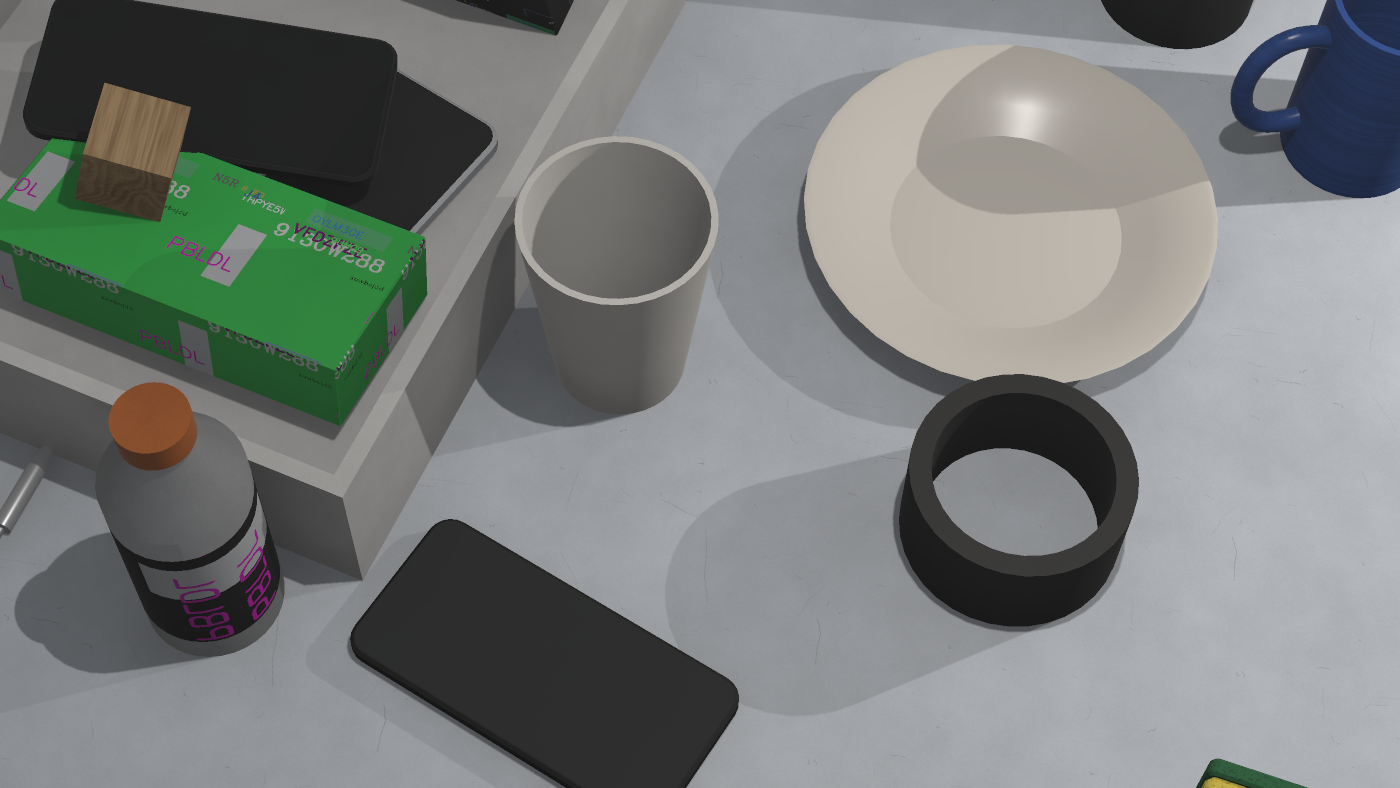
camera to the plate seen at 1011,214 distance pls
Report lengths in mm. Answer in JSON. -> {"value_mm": 1098}
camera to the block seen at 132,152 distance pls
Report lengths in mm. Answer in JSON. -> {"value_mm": 1001}
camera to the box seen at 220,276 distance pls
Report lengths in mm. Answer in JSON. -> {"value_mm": 1016}
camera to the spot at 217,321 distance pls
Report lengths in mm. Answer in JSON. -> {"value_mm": 1002}
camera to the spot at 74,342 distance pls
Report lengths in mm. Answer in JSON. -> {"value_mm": 1057}
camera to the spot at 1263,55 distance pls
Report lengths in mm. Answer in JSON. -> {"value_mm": 1050}
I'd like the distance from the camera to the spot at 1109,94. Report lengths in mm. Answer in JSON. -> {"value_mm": 1115}
